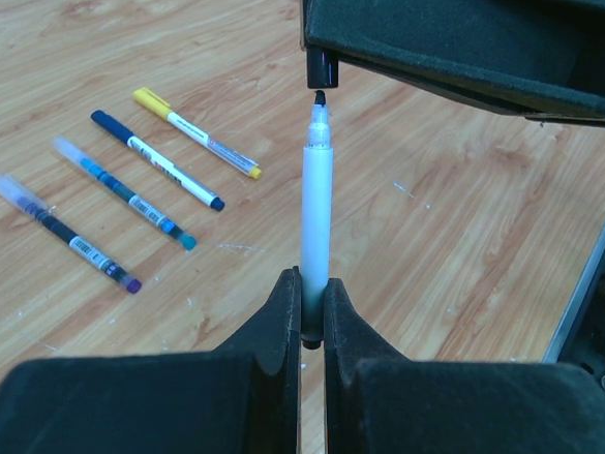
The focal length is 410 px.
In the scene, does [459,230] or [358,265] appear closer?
[358,265]

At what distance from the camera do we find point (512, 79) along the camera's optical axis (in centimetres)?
10.0

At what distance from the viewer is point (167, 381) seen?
0.110 ft

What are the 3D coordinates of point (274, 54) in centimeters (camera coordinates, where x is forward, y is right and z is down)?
(45.0, -3.1, -19.1)

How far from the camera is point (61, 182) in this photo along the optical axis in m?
0.319

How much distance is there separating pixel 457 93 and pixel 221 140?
283 millimetres

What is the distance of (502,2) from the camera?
10.1cm

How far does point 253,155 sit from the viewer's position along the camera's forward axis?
367 mm

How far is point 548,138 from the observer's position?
1.499 feet

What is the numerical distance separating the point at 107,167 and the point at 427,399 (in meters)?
0.351

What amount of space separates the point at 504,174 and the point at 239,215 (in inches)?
10.86

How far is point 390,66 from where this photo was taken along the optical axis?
0.350 feet

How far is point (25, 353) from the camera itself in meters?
0.251

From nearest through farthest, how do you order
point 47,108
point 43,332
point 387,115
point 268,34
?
point 43,332 → point 47,108 → point 387,115 → point 268,34

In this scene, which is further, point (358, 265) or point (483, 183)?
point (483, 183)

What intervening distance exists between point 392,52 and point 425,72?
0.010 meters

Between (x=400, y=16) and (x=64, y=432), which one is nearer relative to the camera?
(x=64, y=432)

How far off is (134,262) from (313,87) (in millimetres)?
229

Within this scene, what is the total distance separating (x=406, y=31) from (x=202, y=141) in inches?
11.04

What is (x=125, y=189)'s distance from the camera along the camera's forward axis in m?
0.312

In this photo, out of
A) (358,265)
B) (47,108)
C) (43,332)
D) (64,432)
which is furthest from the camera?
(47,108)

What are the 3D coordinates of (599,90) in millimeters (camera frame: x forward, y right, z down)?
(101, 77, -35)

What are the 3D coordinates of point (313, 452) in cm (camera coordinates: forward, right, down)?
(10.8, 0.3, 6.1)
